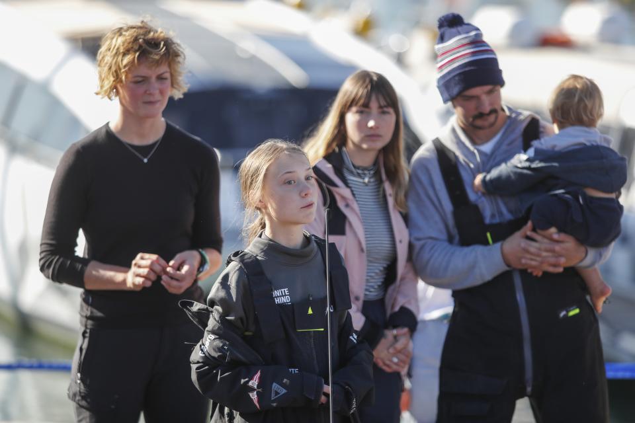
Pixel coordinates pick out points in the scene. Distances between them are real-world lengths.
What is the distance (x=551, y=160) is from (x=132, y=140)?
61.4 inches

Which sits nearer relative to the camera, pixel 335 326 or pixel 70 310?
pixel 335 326

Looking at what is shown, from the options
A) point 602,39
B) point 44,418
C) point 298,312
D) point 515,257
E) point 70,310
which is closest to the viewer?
point 298,312

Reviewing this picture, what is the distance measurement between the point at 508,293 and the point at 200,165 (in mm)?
1260

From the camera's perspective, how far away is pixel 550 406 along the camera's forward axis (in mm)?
7230

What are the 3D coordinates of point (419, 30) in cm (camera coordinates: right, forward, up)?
(166, 3180, 295)

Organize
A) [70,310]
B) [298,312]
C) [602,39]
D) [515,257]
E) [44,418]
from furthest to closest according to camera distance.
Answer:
[602,39] → [70,310] → [44,418] → [515,257] → [298,312]

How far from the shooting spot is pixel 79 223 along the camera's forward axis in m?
7.14

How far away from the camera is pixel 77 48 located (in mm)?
18578

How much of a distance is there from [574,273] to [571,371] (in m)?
0.43

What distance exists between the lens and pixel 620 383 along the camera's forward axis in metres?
15.7

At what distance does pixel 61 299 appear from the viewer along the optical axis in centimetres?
1794

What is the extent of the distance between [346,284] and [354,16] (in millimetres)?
22421

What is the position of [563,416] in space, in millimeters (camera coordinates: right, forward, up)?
(906, 7203, -755)

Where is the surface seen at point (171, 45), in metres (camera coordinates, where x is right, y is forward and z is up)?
(-0.54, 7.32, 0.62)

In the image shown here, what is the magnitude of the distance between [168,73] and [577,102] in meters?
1.59

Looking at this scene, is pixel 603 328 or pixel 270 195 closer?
pixel 270 195

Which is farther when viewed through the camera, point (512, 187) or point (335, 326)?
point (512, 187)

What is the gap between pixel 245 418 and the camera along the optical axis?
5906 mm

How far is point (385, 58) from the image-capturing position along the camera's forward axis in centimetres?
2150

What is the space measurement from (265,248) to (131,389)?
1.27 metres

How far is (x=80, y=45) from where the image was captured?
63.1ft

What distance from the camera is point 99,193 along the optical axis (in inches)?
278
